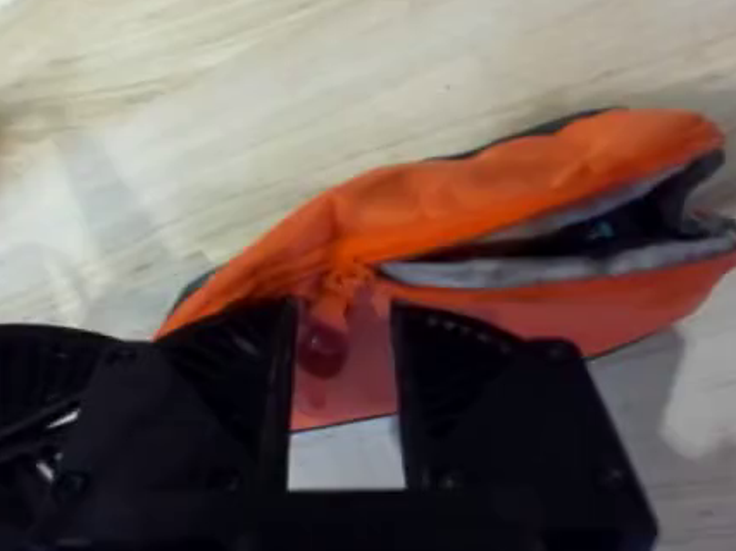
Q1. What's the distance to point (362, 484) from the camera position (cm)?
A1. The depth is 28.8cm.

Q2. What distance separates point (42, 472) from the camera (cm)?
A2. 18.1cm from the camera.

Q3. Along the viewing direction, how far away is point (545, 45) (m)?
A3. Looks like 0.254m.

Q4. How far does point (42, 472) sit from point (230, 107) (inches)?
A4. Looks like 7.4in.

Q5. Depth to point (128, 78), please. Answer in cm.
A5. It's 32.1cm away.

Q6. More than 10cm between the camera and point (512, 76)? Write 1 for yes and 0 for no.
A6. 1

